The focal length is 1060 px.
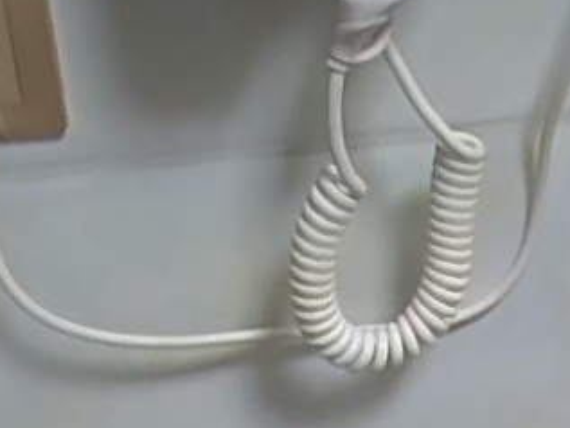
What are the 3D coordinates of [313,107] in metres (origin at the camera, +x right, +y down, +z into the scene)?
(0.012, -0.046, 0.453)

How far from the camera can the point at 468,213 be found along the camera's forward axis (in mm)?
443

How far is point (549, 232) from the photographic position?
1.646 feet

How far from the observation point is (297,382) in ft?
1.703

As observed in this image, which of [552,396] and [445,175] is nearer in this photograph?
[445,175]

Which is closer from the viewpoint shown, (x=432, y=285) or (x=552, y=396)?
(x=432, y=285)

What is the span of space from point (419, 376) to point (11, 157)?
0.222m

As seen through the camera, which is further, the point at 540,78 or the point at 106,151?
the point at 540,78

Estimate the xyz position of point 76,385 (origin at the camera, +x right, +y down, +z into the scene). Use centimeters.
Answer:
(-10.3, 8.5, 52.8)

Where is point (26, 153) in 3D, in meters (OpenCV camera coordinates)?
(-0.111, -0.026, 0.462)

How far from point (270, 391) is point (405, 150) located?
0.143 meters

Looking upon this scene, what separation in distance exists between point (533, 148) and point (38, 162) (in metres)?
0.219

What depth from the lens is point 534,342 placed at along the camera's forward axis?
532mm

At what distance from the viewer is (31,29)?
44.5 cm

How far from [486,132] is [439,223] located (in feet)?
0.158

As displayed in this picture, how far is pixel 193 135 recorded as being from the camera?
1.495 ft

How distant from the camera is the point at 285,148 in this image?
47.5 cm

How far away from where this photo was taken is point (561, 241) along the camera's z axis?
508mm

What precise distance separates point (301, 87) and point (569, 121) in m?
0.122

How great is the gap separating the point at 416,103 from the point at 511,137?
62 mm

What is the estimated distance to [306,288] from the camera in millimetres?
436
